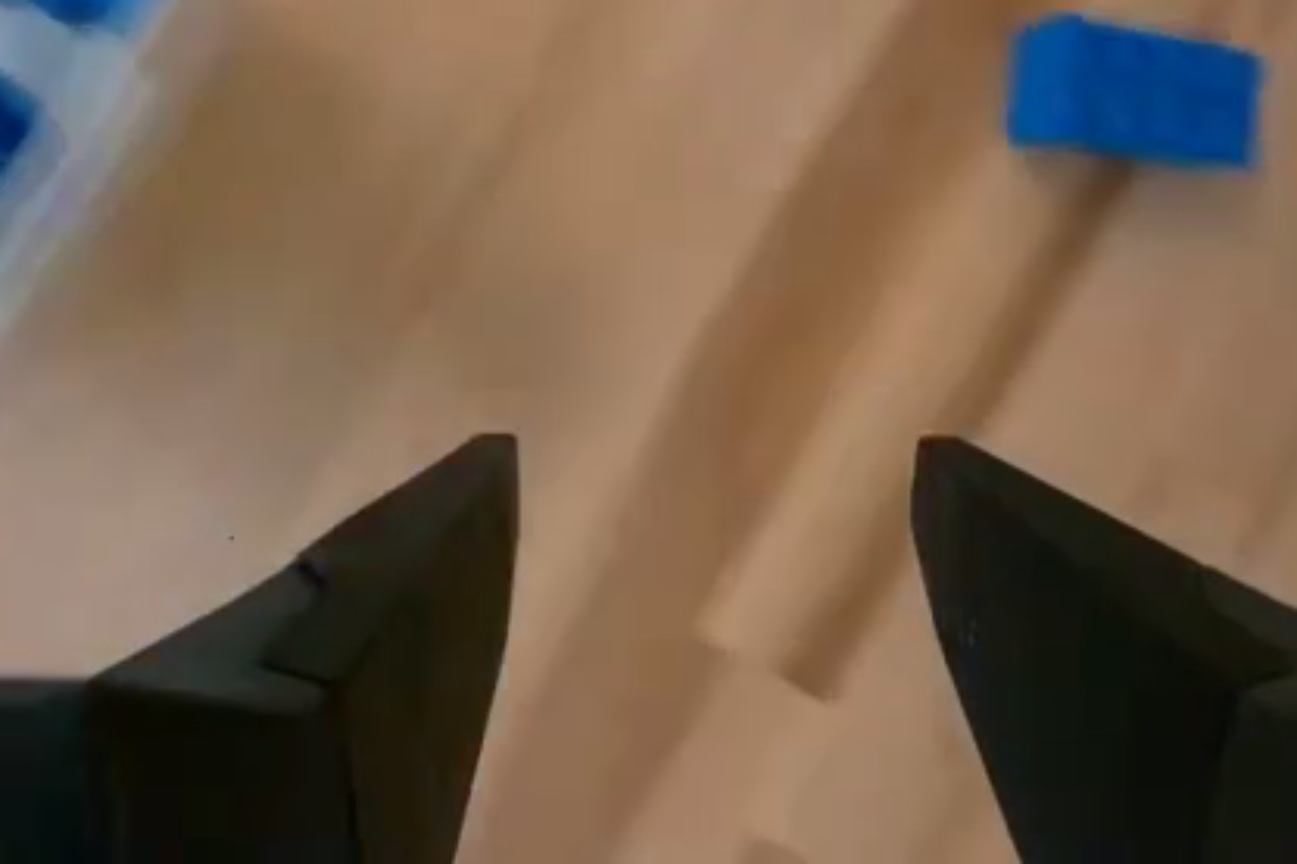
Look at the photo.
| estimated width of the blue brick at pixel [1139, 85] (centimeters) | 3.4 |
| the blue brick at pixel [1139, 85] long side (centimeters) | 6.7 |
